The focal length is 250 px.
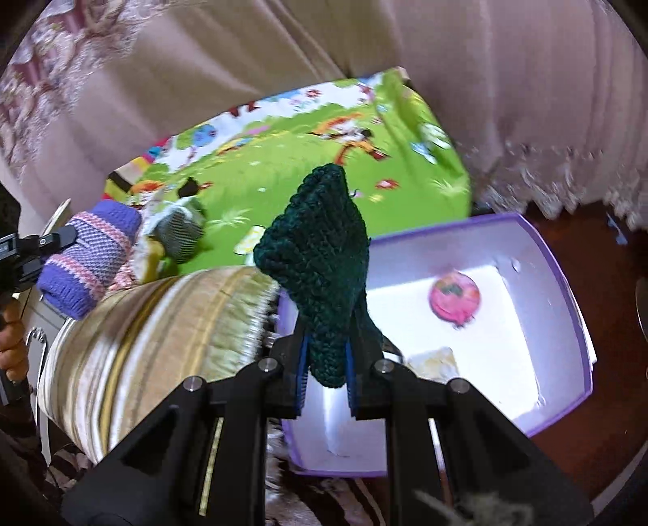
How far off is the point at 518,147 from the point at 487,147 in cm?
11.7

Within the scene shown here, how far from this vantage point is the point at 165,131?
695 millimetres

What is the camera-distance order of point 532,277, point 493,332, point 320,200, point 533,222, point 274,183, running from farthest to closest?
point 533,222 > point 274,183 > point 493,332 > point 532,277 > point 320,200

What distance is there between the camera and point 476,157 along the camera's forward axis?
27.24 inches

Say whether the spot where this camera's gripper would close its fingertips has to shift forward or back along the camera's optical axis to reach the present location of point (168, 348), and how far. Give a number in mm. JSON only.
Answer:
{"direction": "forward", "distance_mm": 37}

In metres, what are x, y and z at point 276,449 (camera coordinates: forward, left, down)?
(0.155, 0.042, 0.164)

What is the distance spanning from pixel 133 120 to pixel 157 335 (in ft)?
2.83

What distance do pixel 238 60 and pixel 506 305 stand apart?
0.85 meters

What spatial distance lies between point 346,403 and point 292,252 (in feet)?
0.88

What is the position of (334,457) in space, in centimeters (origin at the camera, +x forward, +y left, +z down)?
(22.4, -0.9, 24.7)

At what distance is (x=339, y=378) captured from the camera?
0.09m

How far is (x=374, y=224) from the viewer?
0.31 meters

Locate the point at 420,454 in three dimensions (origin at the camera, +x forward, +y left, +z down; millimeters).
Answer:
(41, -22, 48)

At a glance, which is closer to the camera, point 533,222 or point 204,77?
point 204,77

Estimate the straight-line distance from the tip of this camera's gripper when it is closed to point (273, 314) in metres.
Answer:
0.14

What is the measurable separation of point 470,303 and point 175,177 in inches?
31.17

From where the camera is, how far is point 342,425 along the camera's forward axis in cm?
25.1

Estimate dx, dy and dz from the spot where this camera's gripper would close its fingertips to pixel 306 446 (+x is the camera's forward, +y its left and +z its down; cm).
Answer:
(5.3, 2.0, 14.8)

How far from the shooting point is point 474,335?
28.1 cm

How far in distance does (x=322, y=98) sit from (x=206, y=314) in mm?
682

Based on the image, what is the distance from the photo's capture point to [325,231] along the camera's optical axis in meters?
0.09

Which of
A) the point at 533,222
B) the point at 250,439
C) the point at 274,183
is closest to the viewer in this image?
the point at 250,439

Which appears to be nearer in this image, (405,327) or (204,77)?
(405,327)

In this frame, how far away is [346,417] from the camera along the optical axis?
25.7 centimetres

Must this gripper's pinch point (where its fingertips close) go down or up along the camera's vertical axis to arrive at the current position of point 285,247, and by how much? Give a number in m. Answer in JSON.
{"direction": "up", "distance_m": 0.038}

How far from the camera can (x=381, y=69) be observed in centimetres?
58.0

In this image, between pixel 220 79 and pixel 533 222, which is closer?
pixel 220 79
